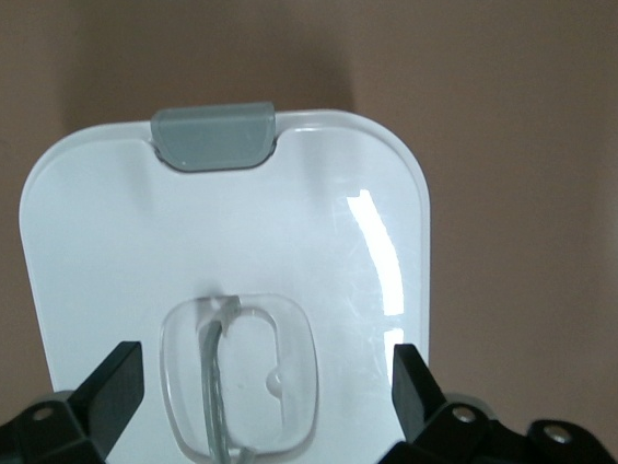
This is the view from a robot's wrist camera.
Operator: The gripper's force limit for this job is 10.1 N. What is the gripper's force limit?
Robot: The force limit is 10.1 N.
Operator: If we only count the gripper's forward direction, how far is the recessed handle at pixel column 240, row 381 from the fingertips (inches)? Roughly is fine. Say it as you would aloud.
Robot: four inches
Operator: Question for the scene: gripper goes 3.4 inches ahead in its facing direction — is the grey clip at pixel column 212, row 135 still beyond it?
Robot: no
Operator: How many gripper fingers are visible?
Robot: Two gripper fingers are visible.
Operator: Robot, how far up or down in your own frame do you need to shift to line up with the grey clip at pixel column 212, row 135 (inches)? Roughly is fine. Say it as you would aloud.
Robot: four inches up
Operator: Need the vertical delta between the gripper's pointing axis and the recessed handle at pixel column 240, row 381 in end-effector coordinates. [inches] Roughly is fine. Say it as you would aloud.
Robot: two inches down
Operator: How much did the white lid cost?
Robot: Can't tell from the photo.
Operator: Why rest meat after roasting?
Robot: Resting lets the juices settle so the meat loses less of them when cut.
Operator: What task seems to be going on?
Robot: The gripper seems to be approaching a white container lid, perhaps to grasp or open it.
